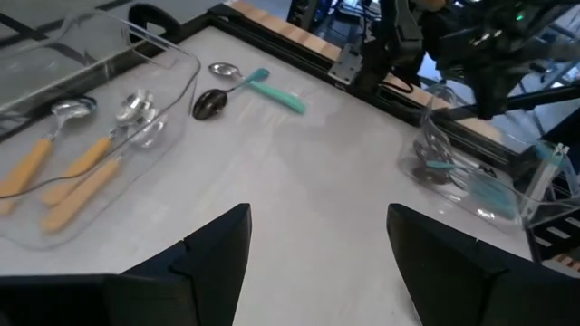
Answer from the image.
Please report the distance between the lens and the point at 307,64.
=> 25.0 inches
Which is nearer in depth, the point at 230,133 or the point at 266,68?
=> the point at 230,133
What depth does the camera see the point at 27,302 at?
=> 1.4 inches
Q: distance between the point at 230,133 and the point at 307,64?
=> 10.8 inches
How far from the point at 462,281 is the point at 27,302?
=> 3.1 inches
how far the point at 498,56 from the point at 87,248
=> 21.8 inches
